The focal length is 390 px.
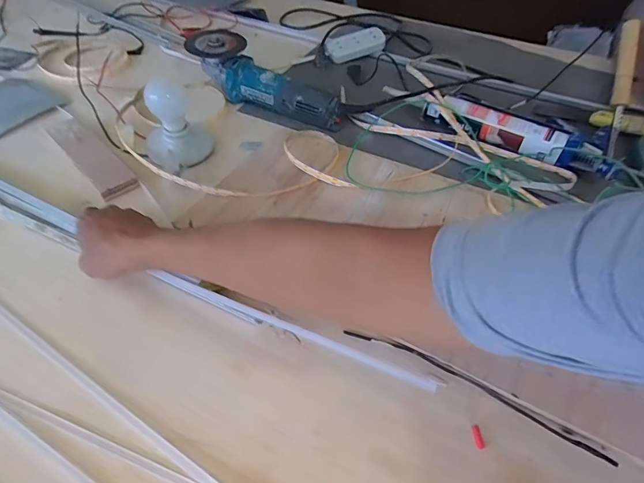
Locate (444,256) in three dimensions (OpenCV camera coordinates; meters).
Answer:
(0.069, 0.009, 0.222)

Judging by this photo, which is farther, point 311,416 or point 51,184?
point 51,184

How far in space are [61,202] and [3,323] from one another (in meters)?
0.175

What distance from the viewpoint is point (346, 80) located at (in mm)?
738

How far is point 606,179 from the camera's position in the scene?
0.539 meters

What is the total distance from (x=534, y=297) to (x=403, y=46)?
2.459 ft

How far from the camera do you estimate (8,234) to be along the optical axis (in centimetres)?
48.2

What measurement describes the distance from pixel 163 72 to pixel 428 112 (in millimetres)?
493

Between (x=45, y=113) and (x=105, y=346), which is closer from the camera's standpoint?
(x=105, y=346)

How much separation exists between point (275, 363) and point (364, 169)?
0.979 feet

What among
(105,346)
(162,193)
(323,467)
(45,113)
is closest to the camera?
(323,467)

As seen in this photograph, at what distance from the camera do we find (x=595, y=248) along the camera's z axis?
185 mm

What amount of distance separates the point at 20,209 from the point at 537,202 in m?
0.670

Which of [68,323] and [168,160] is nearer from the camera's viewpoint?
[68,323]

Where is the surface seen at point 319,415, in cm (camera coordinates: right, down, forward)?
(-0.3, 16.1, 36.5)

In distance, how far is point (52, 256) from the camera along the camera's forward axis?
46.3 centimetres

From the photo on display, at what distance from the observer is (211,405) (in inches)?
14.63

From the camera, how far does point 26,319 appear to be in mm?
423

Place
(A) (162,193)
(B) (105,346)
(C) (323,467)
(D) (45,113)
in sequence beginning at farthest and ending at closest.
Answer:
(D) (45,113) → (A) (162,193) → (B) (105,346) → (C) (323,467)

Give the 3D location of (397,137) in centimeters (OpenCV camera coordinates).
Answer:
(11.8, -16.3, 61.5)

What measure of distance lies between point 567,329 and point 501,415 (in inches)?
8.19

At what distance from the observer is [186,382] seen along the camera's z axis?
38.5 centimetres

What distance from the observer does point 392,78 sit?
0.750m
